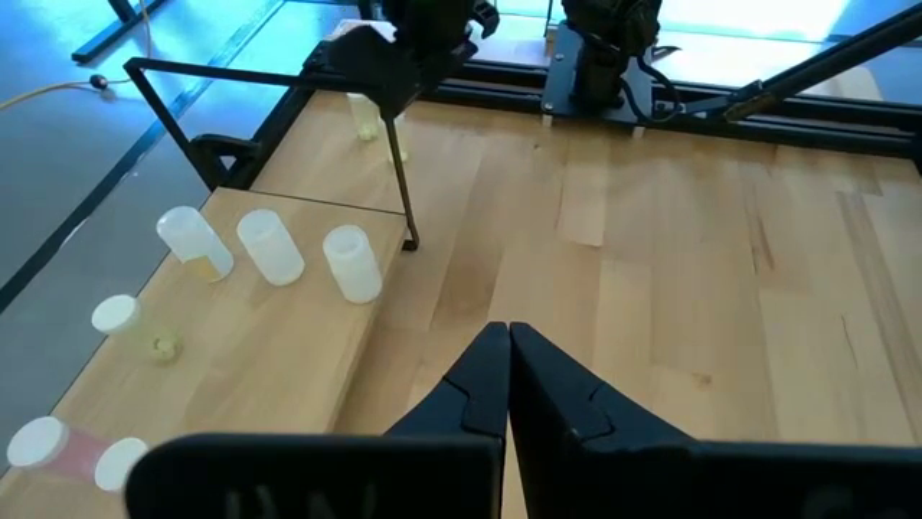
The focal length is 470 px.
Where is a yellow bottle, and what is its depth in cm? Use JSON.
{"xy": [124, 323], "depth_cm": 30.1}
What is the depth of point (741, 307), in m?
0.411
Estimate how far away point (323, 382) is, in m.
0.335
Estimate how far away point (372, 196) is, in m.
0.500
